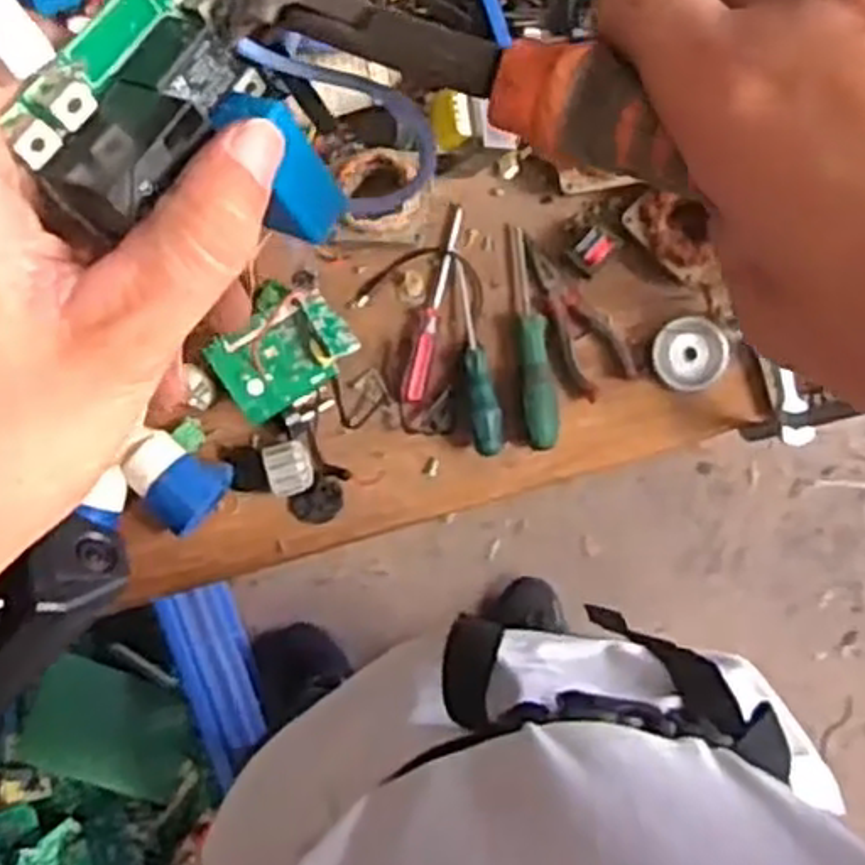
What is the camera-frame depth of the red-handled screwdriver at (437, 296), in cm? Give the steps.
Opposite edges: (452, 204), (409, 416)
Physical span across the view ~ 18.3 cm
Apparent span = sqrt((452 - 409)**2 + (416 - 204)**2) = 216 px
Focal length ~ 1050 px
Depth = focal length * physical span / apparent span = 1050 * 18.3 / 216 = 89.0 cm
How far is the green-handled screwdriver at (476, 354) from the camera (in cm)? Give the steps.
Opposite edges: (461, 267), (495, 455)
Physical span across the view ~ 15.9 cm
Apparent span = sqrt((495 - 461)**2 + (455 - 267)**2) = 191 px
Depth = focal length * physical span / apparent span = 1050 * 15.9 / 191 = 87.4 cm
